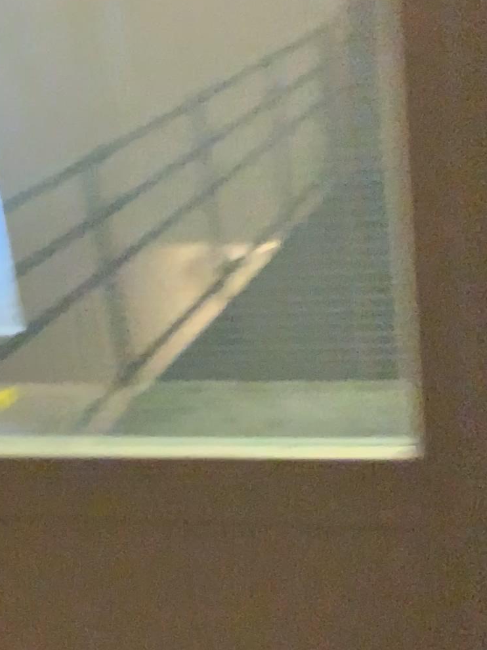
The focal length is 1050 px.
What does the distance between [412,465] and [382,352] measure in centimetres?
12

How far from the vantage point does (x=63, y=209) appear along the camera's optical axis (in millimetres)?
1027

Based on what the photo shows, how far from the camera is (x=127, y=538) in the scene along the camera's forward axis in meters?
1.15

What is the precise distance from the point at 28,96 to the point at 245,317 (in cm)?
30

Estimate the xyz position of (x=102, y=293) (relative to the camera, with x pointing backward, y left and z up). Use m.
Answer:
(-1.06, 0.14, 0.03)

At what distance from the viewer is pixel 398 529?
1.08 m

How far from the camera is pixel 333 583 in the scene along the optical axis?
1.12m

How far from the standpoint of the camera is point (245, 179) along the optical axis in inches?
38.5

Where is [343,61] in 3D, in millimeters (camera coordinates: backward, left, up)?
(-922, -88, 232)

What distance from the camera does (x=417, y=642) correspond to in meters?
1.13

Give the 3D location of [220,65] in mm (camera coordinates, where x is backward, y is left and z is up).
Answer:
(-940, 21, 232)

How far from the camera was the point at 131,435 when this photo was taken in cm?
111

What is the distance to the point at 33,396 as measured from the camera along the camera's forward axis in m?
1.13

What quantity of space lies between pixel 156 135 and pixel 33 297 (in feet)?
0.72

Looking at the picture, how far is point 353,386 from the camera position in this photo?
1.05 meters
